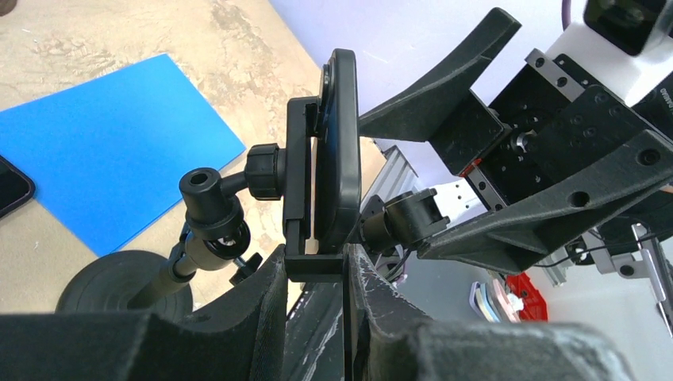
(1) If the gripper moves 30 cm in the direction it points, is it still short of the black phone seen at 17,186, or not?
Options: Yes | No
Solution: No
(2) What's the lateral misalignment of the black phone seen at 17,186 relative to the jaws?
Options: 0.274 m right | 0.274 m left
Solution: 0.274 m left
